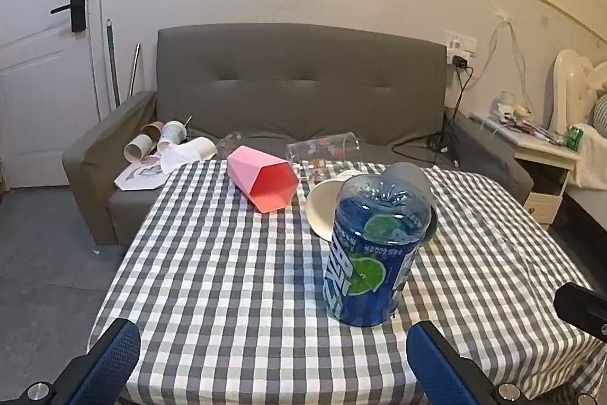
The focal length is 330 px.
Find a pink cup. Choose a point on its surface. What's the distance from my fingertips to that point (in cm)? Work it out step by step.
Where the fingertips would meet: at (271, 314), depth ≈ 13.1 cm
Pink cup: at (265, 180), depth ≈ 37.7 cm
Forward = object depth - fingertip depth = 37.7 - 13.1 = 24.6 cm
Right of the fingertips ≈ -0.8 cm
Down from the fingertips ≈ -9.2 cm
Total distance = sqrt(forward^2 + right^2 + down^2) = sqrt(24.6^2 + (-0.8)^2 + (-9.2)^2) = 26.3 cm
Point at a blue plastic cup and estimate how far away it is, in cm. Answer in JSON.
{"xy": [372, 251], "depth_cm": 21.2}
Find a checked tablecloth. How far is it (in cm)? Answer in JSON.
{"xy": [231, 291], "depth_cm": 28.7}
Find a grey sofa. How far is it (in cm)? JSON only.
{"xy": [295, 90], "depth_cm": 112.9}
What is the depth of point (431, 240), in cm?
35.6
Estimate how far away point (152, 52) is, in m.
1.145
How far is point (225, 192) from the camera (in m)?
0.437
